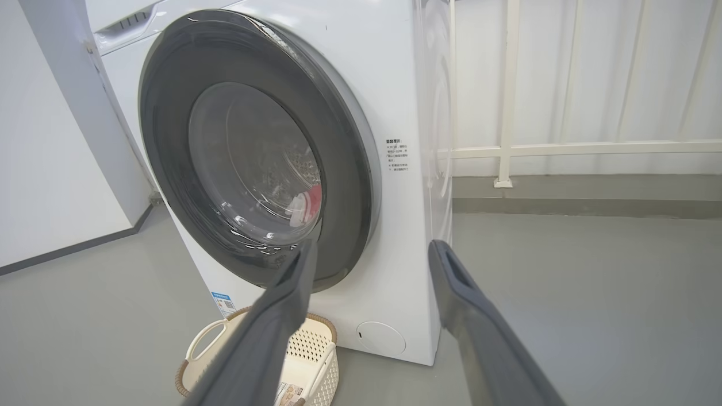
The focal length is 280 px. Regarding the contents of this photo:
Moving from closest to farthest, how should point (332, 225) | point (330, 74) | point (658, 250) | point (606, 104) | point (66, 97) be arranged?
point (330, 74), point (332, 225), point (658, 250), point (606, 104), point (66, 97)

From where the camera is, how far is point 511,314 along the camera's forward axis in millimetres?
640

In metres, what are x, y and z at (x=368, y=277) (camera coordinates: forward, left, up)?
(0.495, -0.015, -0.133)

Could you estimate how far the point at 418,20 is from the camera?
0.323 metres

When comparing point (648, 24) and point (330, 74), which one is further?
point (648, 24)

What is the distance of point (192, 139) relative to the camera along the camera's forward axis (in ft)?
1.692

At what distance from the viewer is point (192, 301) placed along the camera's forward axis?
34.71 inches

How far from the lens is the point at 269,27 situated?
0.327m

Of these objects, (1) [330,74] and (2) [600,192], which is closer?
(1) [330,74]

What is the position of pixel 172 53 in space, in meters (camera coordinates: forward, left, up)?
(0.400, 0.274, 0.218)

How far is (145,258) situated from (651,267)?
1.773 metres

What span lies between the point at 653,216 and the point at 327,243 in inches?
45.01

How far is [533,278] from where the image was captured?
74.3 cm

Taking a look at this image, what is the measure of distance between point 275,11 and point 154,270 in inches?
44.50

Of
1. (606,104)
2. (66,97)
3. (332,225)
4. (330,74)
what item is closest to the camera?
(330,74)

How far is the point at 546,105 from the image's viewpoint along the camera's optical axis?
0.961 meters

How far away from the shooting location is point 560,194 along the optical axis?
99.5cm

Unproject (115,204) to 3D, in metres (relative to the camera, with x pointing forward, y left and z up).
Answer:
(1.374, 1.222, -0.006)

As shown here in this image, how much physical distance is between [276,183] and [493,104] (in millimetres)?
834

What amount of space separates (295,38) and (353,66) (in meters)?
0.086

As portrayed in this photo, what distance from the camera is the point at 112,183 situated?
136.6cm

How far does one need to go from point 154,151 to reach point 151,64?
151mm

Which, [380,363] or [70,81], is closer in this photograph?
[380,363]
